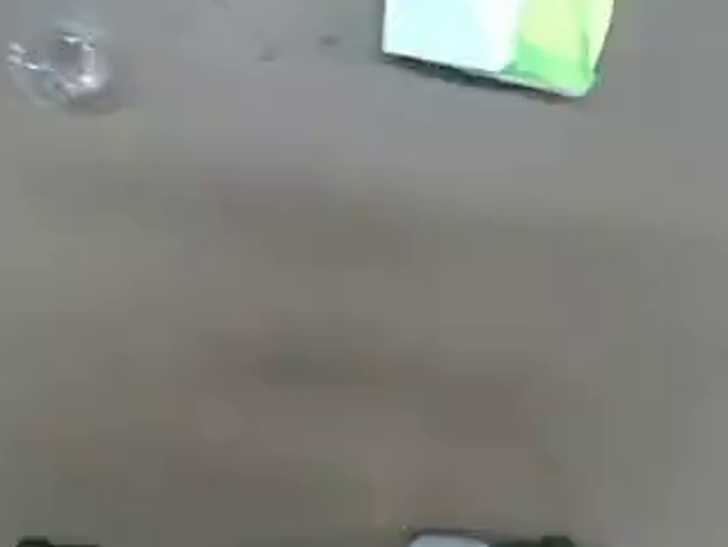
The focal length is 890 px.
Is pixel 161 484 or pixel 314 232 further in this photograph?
pixel 161 484

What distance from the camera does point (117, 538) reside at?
0.538 meters

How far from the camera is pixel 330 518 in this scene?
1.771 feet

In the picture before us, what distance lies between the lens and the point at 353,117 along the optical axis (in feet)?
1.584

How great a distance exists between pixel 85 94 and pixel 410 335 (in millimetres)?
224

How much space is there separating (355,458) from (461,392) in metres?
0.075

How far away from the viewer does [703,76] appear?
48.4 centimetres

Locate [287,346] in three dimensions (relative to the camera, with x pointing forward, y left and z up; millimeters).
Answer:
(513, 44, -42)

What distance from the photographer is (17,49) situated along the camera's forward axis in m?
0.468

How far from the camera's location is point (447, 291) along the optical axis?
1.668ft

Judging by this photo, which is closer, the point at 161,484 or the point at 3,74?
the point at 3,74

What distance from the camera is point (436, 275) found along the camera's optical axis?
19.91 inches

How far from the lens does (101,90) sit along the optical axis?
1.556ft

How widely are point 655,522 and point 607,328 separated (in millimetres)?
133

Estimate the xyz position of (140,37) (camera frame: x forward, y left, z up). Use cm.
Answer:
(46.8, 11.8, 12.5)

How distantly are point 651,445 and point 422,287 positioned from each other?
17.3 centimetres

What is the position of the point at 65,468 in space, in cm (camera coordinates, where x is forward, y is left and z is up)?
(52.6, 17.9, -11.6)

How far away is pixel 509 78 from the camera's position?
17.26 inches

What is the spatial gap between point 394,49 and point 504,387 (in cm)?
20.9

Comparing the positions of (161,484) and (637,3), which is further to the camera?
(161,484)

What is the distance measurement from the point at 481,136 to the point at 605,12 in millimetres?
92
